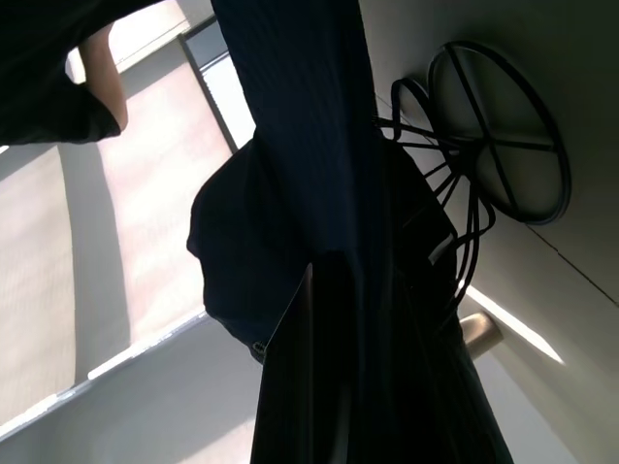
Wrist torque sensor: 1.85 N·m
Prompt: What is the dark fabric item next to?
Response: The dark fabric item is next to a black metal rack with curved hooks and a ring.

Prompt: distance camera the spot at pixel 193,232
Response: Roughly 20.2 cm.

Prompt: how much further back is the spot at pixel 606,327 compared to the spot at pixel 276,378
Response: My estimate is 18.6 cm.

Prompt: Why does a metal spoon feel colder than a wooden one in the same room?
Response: Metal conducts heat away from your hand faster than wood does, so it feels colder even at the same temperature.

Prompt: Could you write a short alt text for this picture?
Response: A tilted view of dark fabric hanging by a black metal rack, with bright shaded windows and part of a person's arm nearby.

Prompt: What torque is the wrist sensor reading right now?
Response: The wrist torque sensor is reading 1.85 N·m.

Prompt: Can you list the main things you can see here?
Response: I can see a black metal rack with hooks, dark fabric, windows with pale shades, pale walls and part of a person's arm in a dark sleeve.

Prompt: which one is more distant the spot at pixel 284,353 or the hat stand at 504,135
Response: That would be the hat stand at 504,135.

